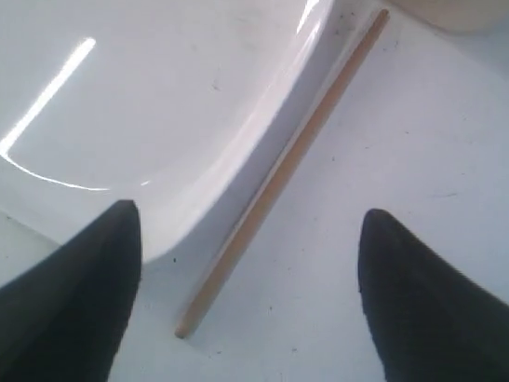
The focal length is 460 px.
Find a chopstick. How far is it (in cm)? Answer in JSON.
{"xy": [282, 171], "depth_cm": 26.8}
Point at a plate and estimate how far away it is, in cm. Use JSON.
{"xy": [129, 75], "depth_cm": 28.4}
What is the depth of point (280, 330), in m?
0.239
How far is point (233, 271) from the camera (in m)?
0.248
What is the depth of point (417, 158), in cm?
27.5
